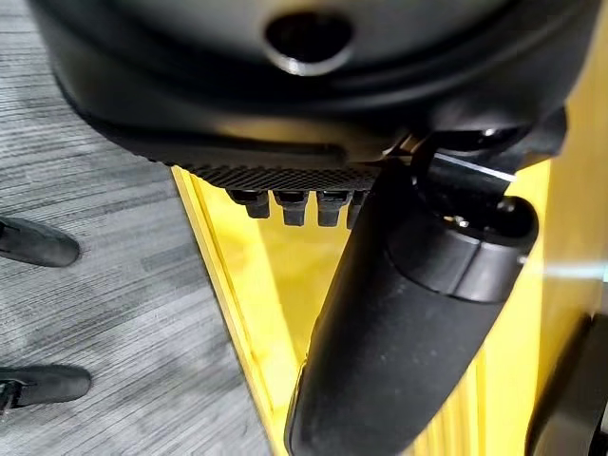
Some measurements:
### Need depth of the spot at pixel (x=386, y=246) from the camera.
2.9 inches

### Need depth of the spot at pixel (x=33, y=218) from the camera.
18.7 inches

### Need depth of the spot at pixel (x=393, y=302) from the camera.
3.0 inches

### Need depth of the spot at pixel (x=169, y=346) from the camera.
25.3 inches

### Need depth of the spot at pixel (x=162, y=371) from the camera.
25.2 inches

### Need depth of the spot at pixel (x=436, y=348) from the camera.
3.1 inches

